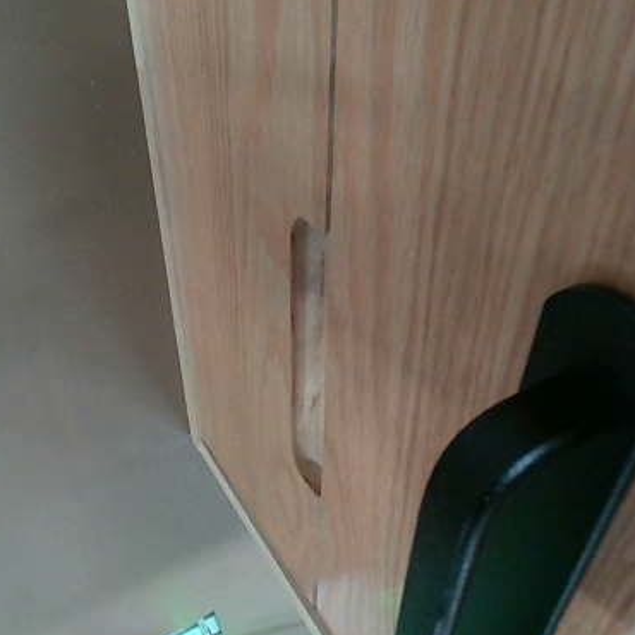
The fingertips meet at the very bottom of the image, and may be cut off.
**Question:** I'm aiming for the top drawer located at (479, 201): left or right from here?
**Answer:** Right.

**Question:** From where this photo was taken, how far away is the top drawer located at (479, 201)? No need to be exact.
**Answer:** Roughly 5 in.

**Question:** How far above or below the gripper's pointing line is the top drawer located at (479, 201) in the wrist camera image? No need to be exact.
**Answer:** 4 in up.

